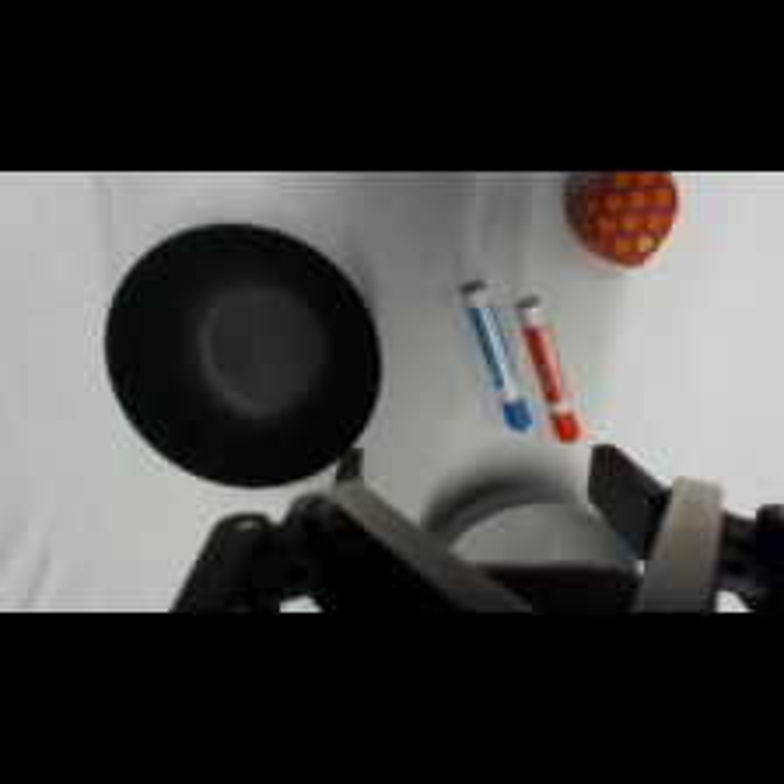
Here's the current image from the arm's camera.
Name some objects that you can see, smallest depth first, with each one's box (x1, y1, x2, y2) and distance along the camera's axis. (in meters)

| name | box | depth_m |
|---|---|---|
| orange patterned ball | [570, 172, 679, 266] | 0.265 |
| blue marker | [466, 284, 532, 430] | 0.314 |
| red marker | [522, 301, 581, 444] | 0.324 |
| black bowl | [105, 224, 382, 486] | 0.326 |

